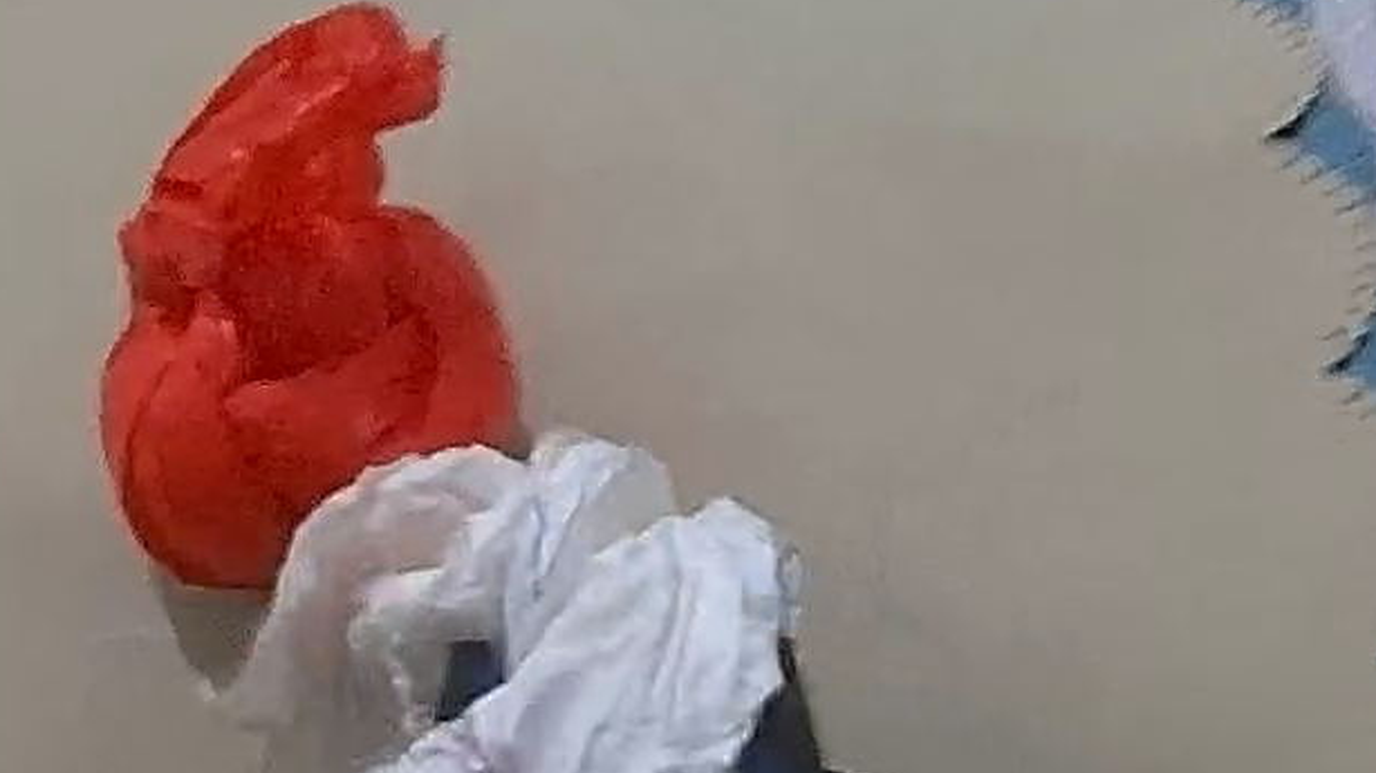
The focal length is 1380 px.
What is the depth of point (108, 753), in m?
0.16
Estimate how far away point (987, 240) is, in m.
0.17
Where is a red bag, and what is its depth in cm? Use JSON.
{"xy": [310, 332], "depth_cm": 15.4}
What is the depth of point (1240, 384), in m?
0.14
